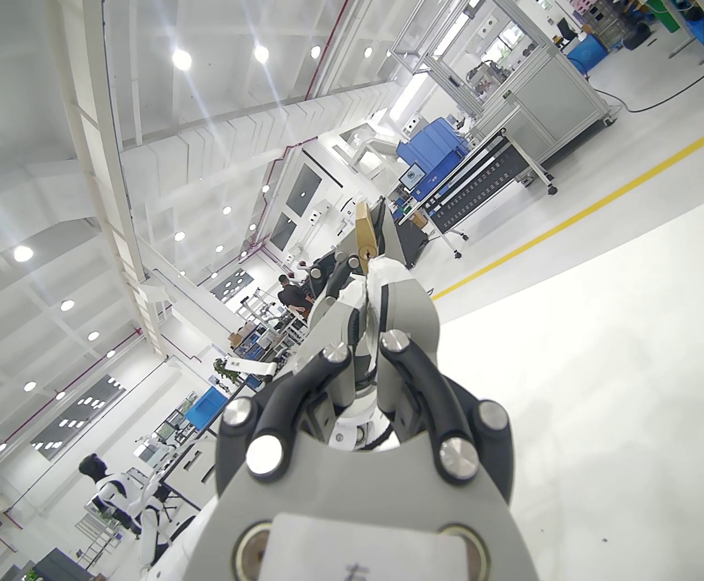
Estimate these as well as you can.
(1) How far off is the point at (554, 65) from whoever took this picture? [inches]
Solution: Around 91 inches.
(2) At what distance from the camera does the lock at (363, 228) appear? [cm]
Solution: The depth is 17 centimetres.
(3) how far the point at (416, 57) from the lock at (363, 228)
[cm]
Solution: Looks like 395 centimetres.
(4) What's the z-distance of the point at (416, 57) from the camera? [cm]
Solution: It's about 307 centimetres away.
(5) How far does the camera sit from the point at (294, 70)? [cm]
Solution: Depth: 454 centimetres.
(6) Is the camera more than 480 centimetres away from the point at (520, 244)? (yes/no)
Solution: no
